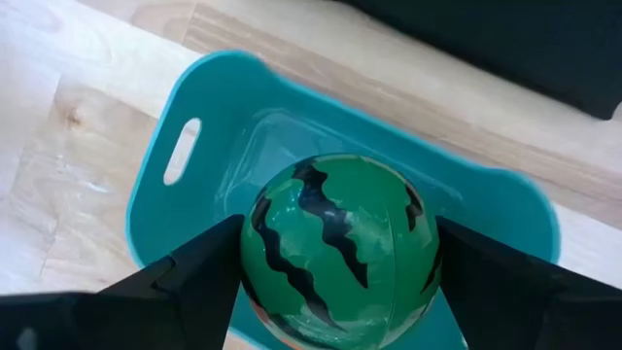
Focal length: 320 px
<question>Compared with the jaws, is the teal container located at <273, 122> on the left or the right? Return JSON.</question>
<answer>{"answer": "left"}</answer>
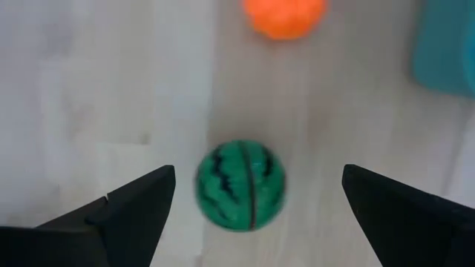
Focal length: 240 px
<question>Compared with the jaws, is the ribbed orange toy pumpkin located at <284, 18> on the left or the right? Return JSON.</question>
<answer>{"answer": "right"}</answer>
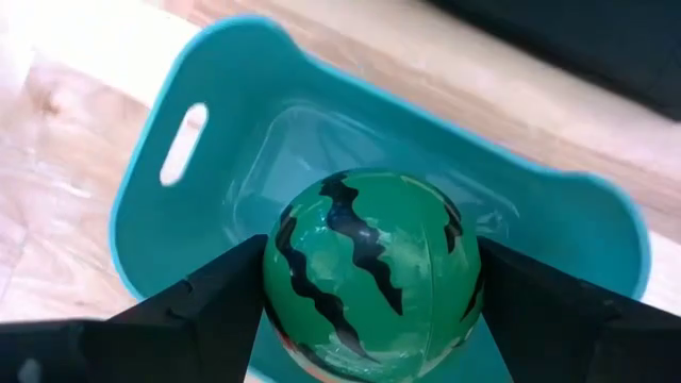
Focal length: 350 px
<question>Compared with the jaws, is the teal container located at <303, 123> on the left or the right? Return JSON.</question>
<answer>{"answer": "left"}</answer>
